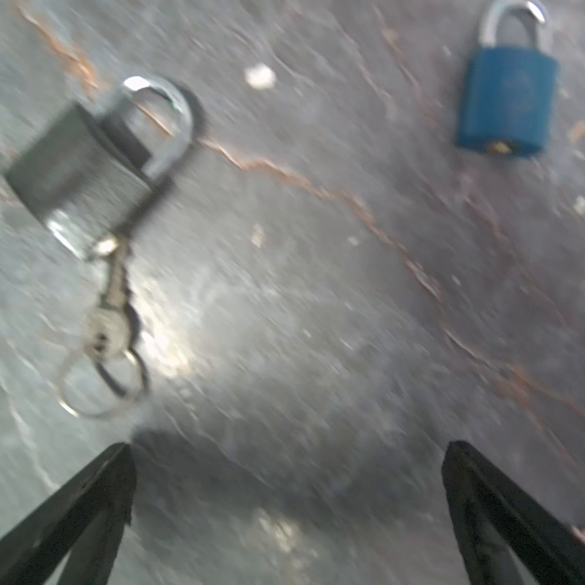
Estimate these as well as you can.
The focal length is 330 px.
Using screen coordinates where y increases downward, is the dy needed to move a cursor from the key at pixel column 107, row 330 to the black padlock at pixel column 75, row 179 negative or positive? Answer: negative
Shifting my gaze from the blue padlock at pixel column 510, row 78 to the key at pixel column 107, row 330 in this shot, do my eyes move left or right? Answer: left
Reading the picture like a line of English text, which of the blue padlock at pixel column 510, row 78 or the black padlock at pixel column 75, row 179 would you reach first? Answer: the black padlock
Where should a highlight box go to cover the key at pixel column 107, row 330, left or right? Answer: left
